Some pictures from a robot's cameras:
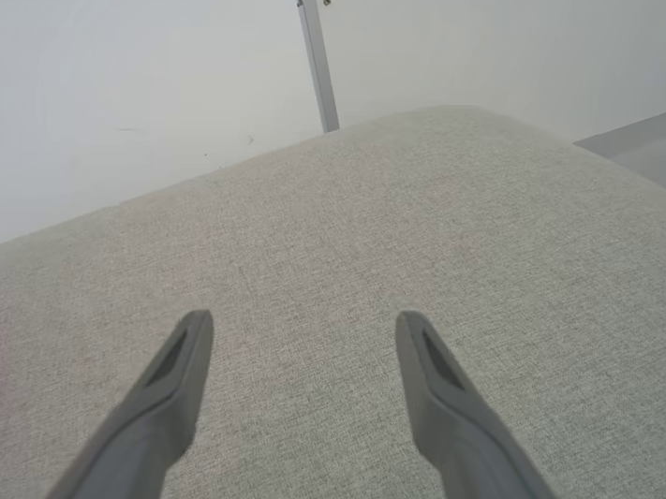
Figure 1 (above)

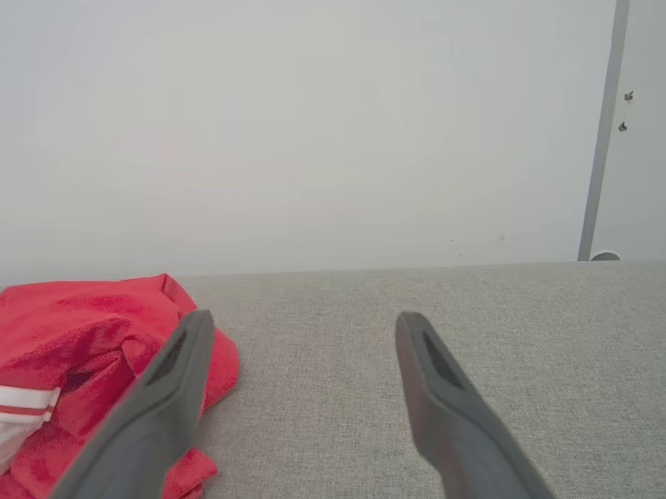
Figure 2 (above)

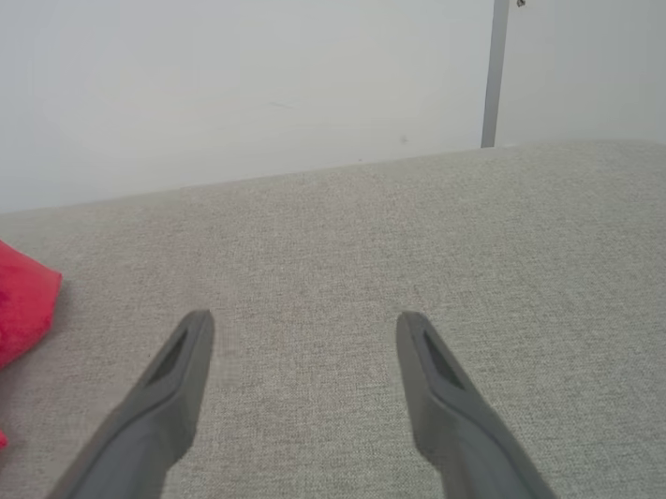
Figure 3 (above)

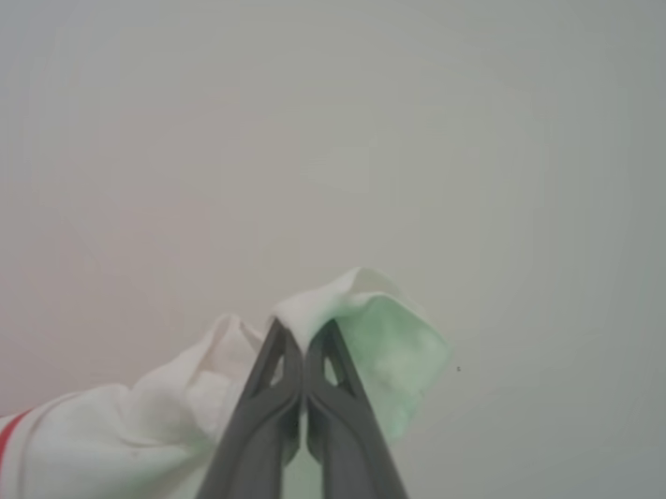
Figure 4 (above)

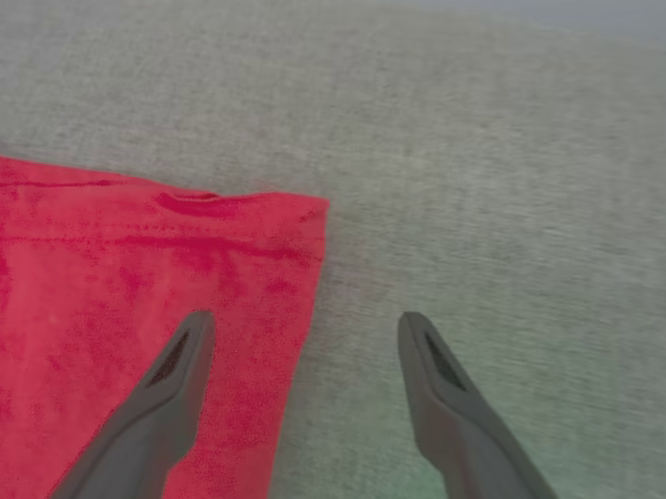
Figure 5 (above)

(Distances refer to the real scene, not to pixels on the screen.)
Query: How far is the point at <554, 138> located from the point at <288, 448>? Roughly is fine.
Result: 13 cm
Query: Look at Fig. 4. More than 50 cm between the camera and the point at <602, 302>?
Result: No
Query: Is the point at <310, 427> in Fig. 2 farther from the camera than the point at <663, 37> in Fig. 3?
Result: No
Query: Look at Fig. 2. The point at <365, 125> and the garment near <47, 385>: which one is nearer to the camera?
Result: The garment near <47, 385>
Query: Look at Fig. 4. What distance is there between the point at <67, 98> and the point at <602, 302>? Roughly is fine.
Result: 42 cm
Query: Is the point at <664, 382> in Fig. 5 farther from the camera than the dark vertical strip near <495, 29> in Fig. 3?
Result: No
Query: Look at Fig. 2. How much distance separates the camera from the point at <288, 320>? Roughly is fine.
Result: 40 cm
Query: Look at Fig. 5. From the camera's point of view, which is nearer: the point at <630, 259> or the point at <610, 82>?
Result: The point at <630, 259>
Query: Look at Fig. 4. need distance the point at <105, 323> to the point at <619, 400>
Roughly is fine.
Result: 37 cm
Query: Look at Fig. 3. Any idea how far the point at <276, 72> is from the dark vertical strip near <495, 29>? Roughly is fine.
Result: 25 cm
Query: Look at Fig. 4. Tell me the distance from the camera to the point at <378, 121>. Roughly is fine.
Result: 34 cm
